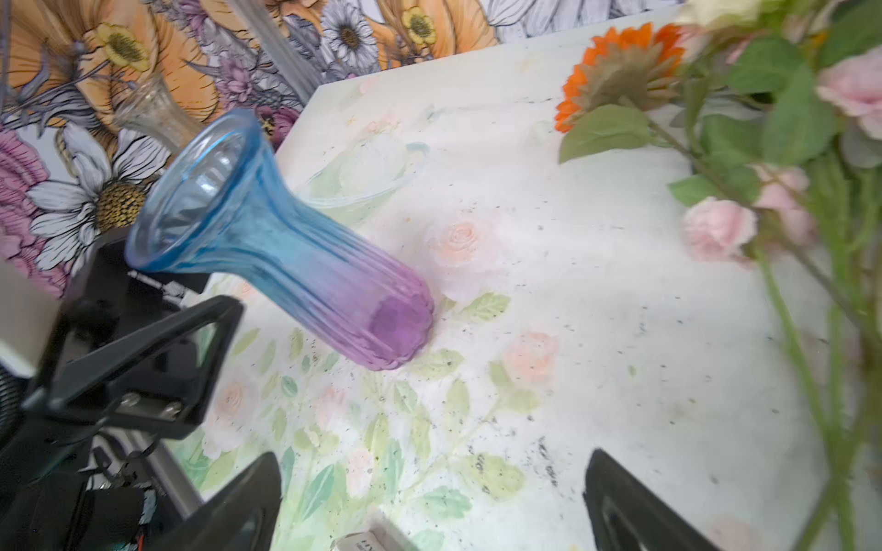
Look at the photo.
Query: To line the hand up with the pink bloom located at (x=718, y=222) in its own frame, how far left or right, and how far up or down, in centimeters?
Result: In the gripper frame, pointing the fingers straight at the pink bloom located at (x=718, y=222) calls for a shift of 20.2 centimeters right and 3.1 centimeters up.
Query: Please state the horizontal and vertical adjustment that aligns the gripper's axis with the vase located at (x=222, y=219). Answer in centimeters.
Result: The sideways and vertical offset from the gripper's axis to the vase located at (x=222, y=219) is 10.6 centimeters left and 4.8 centimeters up.
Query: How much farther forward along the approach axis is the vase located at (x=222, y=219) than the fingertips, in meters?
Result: Moving straight along its axis, the tool tip reaches the level of the vase located at (x=222, y=219) after 0.096 meters.
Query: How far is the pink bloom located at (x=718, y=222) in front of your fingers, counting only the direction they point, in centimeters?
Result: Moving straight along its axis, the tool tip reaches the level of the pink bloom located at (x=718, y=222) after 14.8 centimeters.
